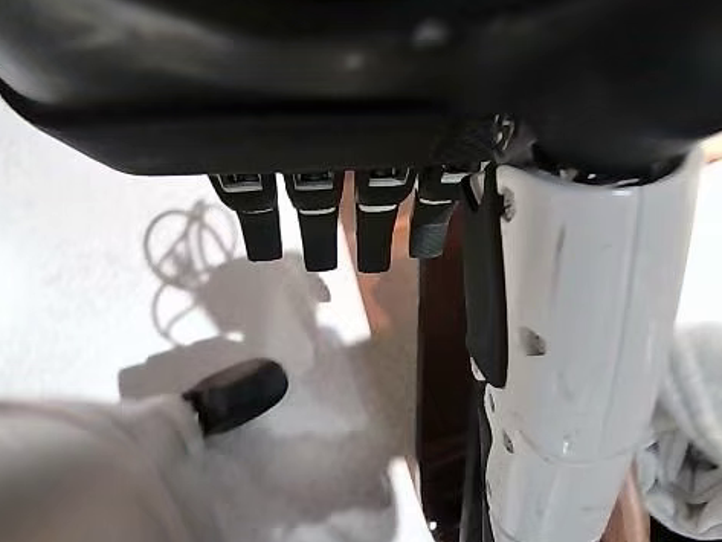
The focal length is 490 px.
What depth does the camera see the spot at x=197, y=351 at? 53.3 centimeters
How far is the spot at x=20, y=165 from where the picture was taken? 52.8 centimeters
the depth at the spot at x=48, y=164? 53.5 centimeters
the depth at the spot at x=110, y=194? 54.4 centimeters
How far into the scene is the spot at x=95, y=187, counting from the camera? 54.2 centimeters
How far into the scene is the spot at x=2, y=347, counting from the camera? 49.1 centimeters
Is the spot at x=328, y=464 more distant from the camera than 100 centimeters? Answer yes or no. No
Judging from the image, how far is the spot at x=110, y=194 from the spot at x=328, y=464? 39.2 centimeters
